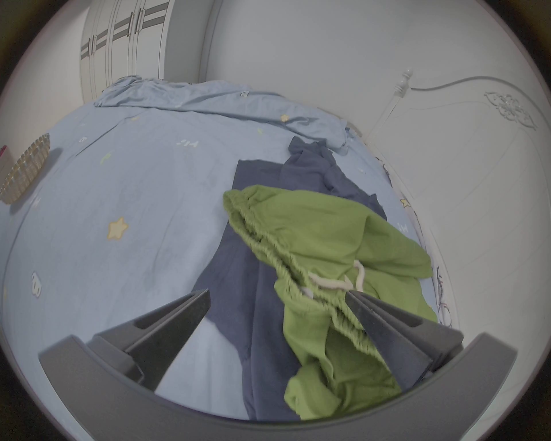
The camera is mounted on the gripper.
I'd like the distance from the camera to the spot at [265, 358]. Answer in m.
About 0.108m from the camera.
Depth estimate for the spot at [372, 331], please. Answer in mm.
58mm, roughly.
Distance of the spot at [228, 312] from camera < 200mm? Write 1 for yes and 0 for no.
1
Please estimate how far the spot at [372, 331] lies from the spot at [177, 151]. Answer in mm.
Just about 387mm.
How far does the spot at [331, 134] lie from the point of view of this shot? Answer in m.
About 0.485m from the camera.
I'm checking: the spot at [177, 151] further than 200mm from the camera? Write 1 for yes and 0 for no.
1
